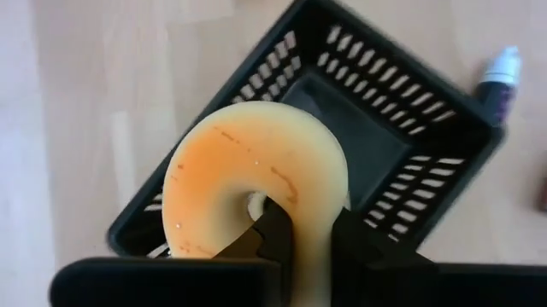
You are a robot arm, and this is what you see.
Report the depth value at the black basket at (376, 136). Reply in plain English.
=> 18.0 cm, roughly.
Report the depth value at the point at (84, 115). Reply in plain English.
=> 19.3 cm, roughly.
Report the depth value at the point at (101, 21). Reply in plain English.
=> 19.7 cm, roughly.
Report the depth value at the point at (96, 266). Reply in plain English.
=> 3.5 cm, roughly.
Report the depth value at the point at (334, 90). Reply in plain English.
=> 18.3 cm, roughly.
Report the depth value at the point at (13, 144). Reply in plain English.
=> 19.5 cm, roughly.
